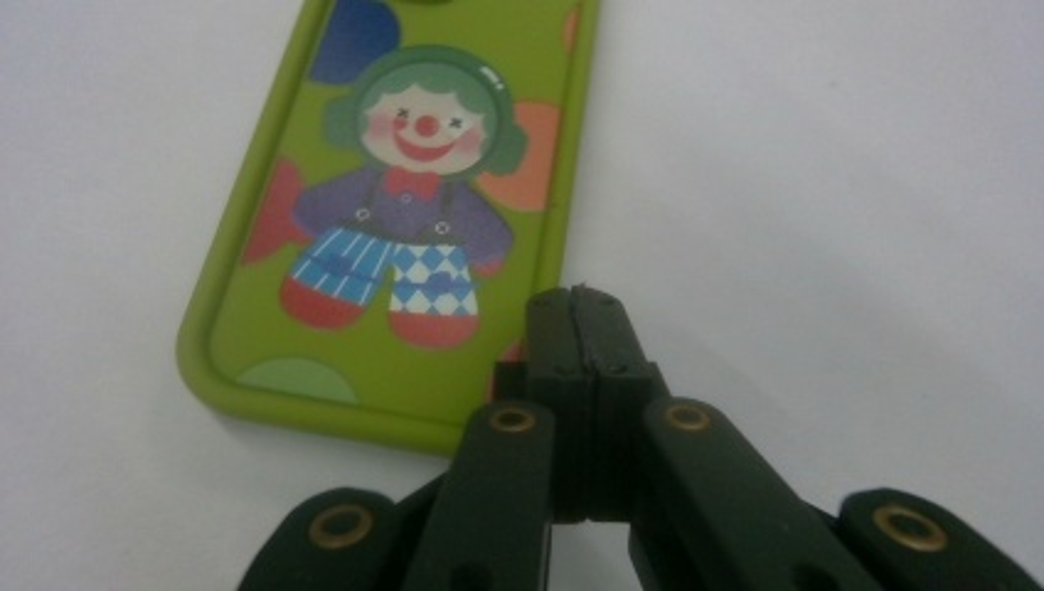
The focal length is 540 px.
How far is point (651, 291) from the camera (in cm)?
13.2
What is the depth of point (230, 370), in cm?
11.3
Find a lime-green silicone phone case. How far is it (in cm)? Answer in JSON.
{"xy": [390, 242], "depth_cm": 12.2}
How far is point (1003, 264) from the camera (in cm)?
14.1
